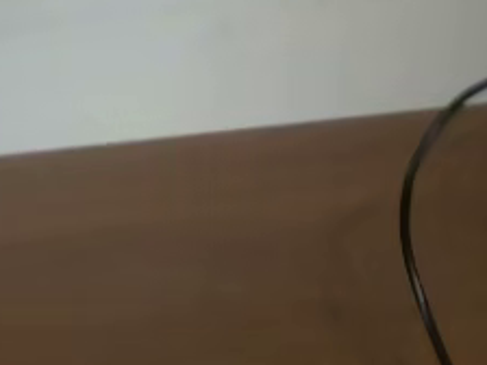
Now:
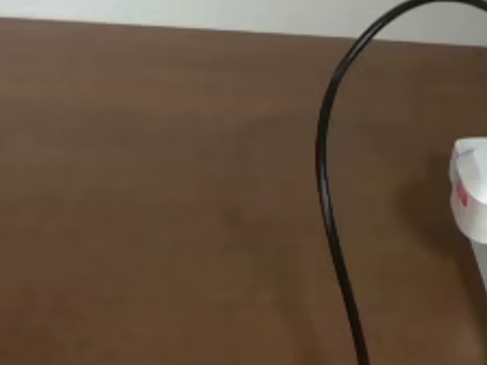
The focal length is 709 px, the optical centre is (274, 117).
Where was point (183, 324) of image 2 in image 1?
out of view
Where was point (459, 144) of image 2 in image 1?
out of view
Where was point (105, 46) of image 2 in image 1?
[195, 158]
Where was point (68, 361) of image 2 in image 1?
out of view
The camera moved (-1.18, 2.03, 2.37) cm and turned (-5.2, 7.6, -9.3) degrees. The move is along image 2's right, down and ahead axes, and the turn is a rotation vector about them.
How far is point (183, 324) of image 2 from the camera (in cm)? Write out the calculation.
Same point in image 1: out of view, so can't triangulate
Depth ≈ 32.4 cm
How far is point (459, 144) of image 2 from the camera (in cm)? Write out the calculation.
Same point in image 1: out of view, so can't triangulate
Depth ≈ 42.3 cm
